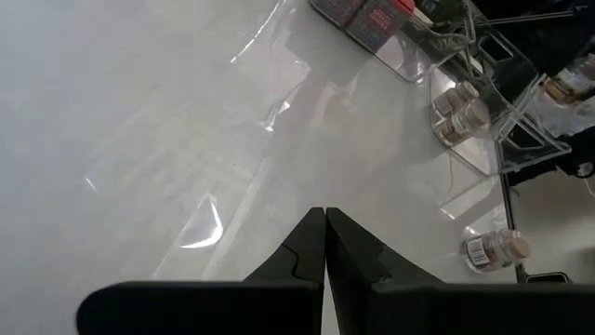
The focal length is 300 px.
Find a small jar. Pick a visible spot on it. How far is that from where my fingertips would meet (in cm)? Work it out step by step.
Where the fingertips would meet: at (327, 222), depth ≈ 11.0 cm
Small jar: at (496, 249), depth ≈ 33.2 cm
Ahead = object depth - fingertip depth = 33.2 - 11.0 = 22.2 cm
Right of the fingertips ≈ 21.0 cm
Down from the fingertips ≈ 7.0 cm
Distance = √(ahead² + right² + down²) = √(22.2² + 21.0² + 7.0²) = 31.4 cm
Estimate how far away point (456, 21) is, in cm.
51.7
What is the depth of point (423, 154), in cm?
42.3
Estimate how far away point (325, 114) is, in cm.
35.4
